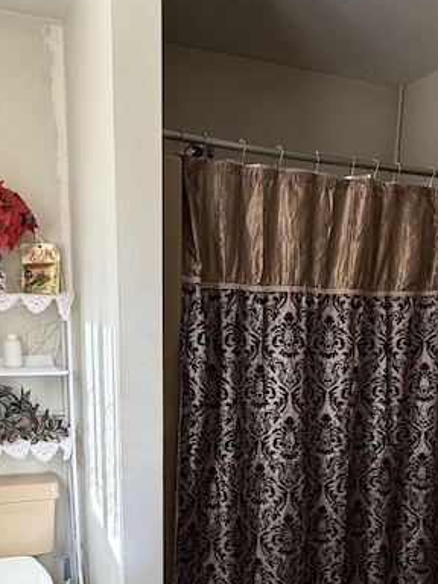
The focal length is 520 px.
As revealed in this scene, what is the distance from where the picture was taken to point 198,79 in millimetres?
2520

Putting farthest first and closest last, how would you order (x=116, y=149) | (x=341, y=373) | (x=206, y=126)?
(x=206, y=126) > (x=341, y=373) > (x=116, y=149)

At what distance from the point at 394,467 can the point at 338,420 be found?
35 cm

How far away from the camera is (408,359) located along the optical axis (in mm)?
1918

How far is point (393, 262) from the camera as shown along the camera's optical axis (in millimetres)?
1941

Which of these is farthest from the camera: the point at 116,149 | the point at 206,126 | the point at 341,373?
the point at 206,126

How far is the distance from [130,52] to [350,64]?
4.77ft

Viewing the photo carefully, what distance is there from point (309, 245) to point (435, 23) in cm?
109

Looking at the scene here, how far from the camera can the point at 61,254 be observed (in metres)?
2.25

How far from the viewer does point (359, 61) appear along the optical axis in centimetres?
264

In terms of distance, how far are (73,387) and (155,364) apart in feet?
2.66

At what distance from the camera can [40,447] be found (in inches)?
76.9

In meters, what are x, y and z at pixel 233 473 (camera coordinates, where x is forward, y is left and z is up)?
(1.61, -0.05, -0.59)

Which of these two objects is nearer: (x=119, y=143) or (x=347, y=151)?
(x=119, y=143)

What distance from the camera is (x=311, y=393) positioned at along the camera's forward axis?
5.82ft

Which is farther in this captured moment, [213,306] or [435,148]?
[435,148]

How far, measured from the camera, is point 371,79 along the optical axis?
2830 mm

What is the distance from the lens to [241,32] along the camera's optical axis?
7.89 ft

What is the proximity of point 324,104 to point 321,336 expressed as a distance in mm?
1362

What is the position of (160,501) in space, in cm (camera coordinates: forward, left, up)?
(145, 17, -62)

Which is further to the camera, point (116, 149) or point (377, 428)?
point (377, 428)

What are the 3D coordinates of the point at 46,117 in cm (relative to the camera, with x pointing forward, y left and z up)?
(233, 70, 65)

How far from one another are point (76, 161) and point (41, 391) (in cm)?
92
